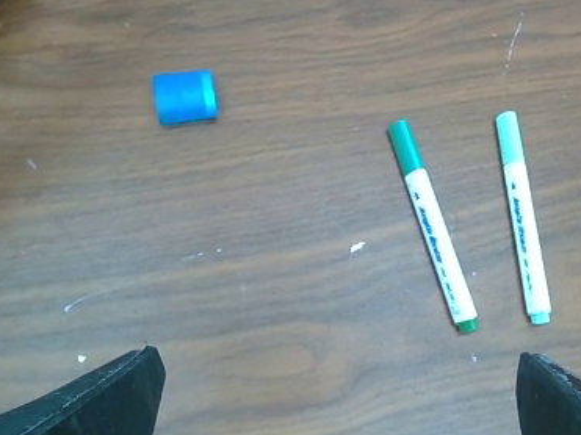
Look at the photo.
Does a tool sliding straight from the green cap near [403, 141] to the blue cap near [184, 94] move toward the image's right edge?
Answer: no
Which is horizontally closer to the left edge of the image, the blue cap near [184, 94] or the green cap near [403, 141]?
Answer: the blue cap
